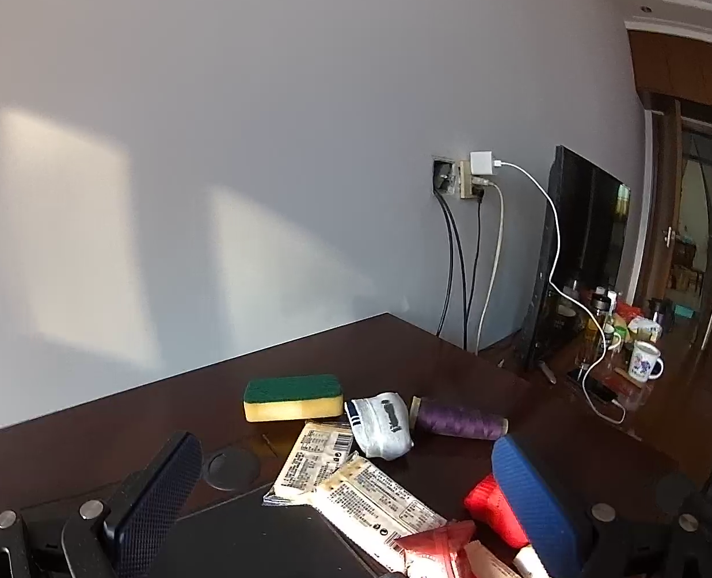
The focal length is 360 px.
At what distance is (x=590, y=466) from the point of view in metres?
0.29

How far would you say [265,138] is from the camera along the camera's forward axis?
46.6 cm

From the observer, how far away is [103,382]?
1.299 ft

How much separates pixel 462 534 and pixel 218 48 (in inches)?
23.66

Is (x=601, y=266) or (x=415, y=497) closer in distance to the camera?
(x=415, y=497)

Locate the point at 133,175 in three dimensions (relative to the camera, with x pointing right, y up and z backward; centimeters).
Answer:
(-27.7, 15.3, -36.8)

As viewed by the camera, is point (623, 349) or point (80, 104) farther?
point (623, 349)

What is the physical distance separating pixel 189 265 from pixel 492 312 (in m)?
0.81

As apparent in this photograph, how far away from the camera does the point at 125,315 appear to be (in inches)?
15.88

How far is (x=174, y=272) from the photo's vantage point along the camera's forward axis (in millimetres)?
436

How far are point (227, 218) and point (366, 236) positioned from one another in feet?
0.83

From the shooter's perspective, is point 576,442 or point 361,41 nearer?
point 576,442

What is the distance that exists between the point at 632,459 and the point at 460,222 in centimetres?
60.1

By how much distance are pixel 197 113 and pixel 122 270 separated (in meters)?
0.23

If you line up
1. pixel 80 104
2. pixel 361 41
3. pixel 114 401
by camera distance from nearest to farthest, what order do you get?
pixel 80 104
pixel 114 401
pixel 361 41

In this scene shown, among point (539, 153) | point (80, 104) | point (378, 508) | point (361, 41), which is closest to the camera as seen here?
point (378, 508)

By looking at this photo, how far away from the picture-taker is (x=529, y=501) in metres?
0.07

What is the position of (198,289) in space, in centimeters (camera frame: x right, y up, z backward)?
(-22.0, 0.4, -46.4)

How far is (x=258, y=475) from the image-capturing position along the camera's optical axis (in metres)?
0.30

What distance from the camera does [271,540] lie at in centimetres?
22.9

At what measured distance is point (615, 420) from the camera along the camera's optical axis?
2.084 feet

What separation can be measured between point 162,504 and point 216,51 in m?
0.52

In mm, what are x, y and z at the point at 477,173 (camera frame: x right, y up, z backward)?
(270, 262, -731)
